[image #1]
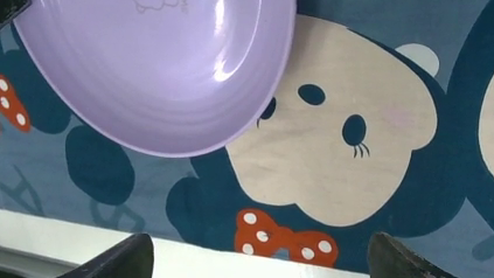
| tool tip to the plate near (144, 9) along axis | 17.5 centimetres |
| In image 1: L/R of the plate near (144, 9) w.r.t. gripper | Left |
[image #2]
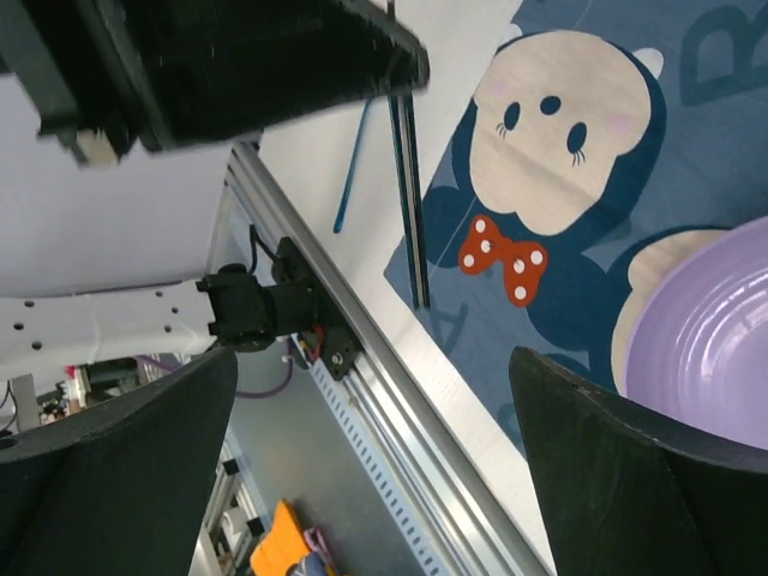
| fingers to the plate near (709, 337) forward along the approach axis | 6.3 centimetres |
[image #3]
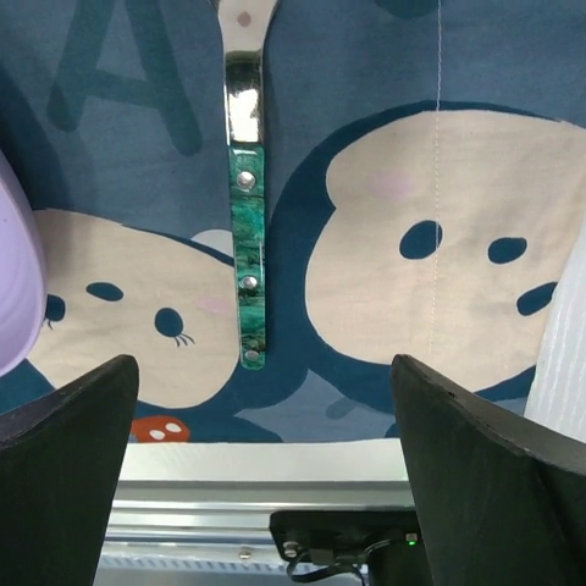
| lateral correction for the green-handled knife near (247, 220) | 0.6 centimetres left |
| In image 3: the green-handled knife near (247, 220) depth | 17.3 centimetres |
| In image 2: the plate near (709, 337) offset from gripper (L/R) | 18.1 centimetres right |
